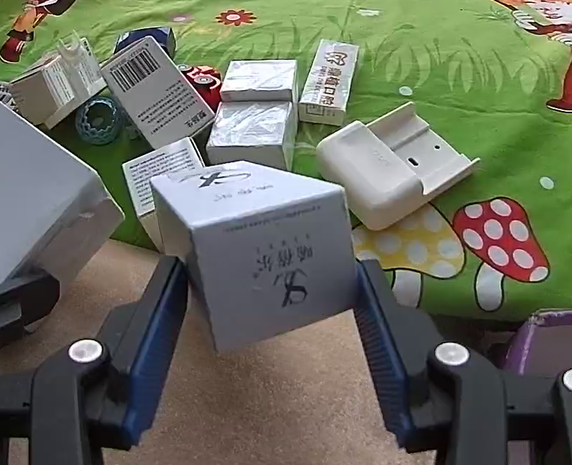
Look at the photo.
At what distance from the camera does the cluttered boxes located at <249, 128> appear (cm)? 24.2
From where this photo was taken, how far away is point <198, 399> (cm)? 14.5
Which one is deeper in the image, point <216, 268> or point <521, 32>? point <521, 32>
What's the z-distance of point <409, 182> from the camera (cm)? 22.3
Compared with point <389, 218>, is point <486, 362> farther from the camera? no
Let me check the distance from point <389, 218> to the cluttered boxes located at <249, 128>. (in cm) 9.1
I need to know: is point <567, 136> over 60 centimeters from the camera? no
